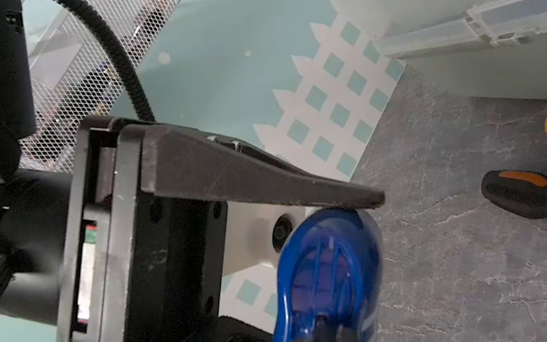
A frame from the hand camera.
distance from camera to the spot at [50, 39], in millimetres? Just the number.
416
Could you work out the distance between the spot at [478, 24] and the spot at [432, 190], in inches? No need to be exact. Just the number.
8
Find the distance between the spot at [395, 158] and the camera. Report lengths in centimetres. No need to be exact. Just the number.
51
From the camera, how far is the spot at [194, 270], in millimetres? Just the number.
178
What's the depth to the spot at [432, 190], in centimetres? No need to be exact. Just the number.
41
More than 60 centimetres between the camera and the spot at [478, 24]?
No
